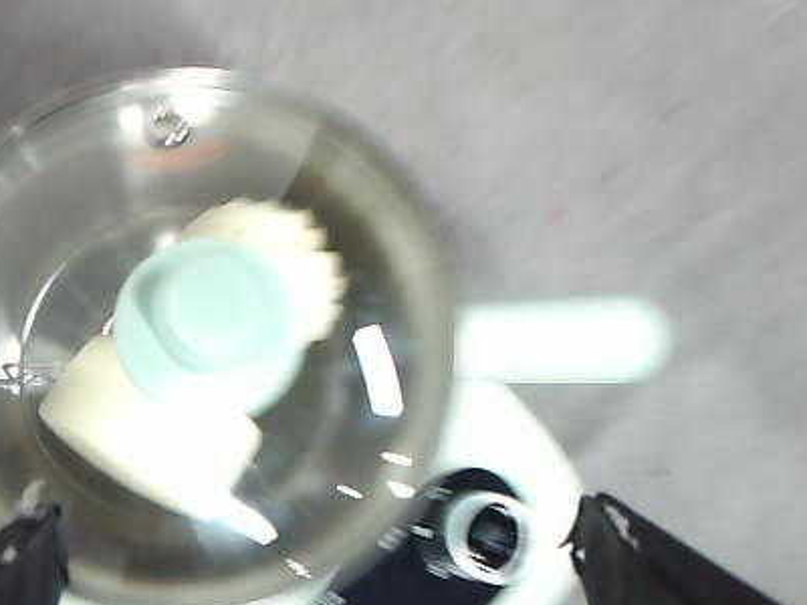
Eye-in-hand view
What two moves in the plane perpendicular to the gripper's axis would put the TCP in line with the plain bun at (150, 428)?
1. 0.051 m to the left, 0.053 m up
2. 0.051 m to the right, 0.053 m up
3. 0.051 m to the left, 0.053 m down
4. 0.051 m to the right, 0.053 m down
3
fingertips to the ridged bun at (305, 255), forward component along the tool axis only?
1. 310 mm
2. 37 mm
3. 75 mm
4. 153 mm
4
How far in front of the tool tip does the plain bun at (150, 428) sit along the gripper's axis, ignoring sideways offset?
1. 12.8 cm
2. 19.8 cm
1
